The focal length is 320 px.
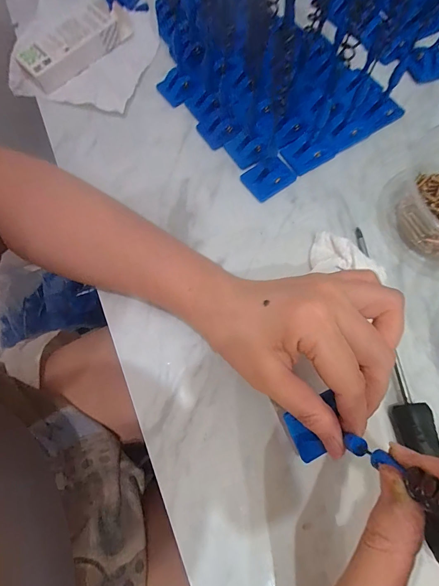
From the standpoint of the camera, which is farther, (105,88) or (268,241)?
(105,88)

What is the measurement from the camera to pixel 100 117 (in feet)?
1.101

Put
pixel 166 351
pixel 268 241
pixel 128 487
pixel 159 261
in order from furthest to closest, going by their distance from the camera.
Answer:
pixel 128 487 → pixel 268 241 → pixel 166 351 → pixel 159 261

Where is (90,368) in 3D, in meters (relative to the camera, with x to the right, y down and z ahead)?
(-0.145, 0.084, 0.362)

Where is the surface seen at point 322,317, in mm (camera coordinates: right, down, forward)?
(55, 13, 175)

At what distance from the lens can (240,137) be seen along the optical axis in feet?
1.027

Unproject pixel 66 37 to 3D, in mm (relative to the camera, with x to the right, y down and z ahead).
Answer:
(-163, -273, 340)

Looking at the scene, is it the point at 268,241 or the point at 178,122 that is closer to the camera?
the point at 268,241

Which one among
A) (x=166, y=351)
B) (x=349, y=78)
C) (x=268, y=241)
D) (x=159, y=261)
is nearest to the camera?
(x=159, y=261)

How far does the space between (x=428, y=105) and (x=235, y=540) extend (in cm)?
43.2

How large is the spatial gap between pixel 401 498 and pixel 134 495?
317 mm

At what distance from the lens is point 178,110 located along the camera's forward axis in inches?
13.23

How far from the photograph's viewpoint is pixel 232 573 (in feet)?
0.716

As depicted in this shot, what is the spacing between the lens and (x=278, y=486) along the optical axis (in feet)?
0.767

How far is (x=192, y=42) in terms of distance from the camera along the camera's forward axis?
33.9 centimetres

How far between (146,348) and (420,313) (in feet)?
0.742

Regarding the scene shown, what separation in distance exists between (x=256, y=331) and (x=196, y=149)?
0.718 ft

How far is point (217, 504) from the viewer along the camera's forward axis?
23.0 centimetres

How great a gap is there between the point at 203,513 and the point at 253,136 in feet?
1.041

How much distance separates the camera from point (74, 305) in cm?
81.0

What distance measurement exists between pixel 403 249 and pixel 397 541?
22.8 cm

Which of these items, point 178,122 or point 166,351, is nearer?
point 166,351

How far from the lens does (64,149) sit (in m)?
0.328
